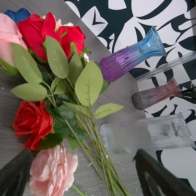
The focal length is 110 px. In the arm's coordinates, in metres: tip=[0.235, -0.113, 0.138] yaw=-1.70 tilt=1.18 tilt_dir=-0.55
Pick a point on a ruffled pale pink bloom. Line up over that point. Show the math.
Ruffled pale pink bloom: pixel (53, 169)
Spot straight below the gripper: (22, 160)
Gap right in the picture ≈ 0.024 m
Gap up in the picture ≈ -0.011 m
Picture right, in the arm's axes = (cos(yaw), sin(yaw)) = (cos(-1.70), sin(-1.70)) = (-0.129, -0.992)
Picture up, in the arm's axes = (-sin(yaw), cos(yaw)) = (0.992, -0.129)
Move = gap right × picture right + gap up × picture up = 0.024 × (-0.129, -0.992) + (-0.011) × (0.992, -0.129) = (-0.014, -0.022) m
New position = tip + move = (0.235, -0.113) + (-0.014, -0.022) = (0.221, -0.135) m
Distance to move = √((-0.014)² + (-0.022)²) = 0.026 m
Lined up before the move (within 0.02 m)? 0.026 ≥ 0.02, so no
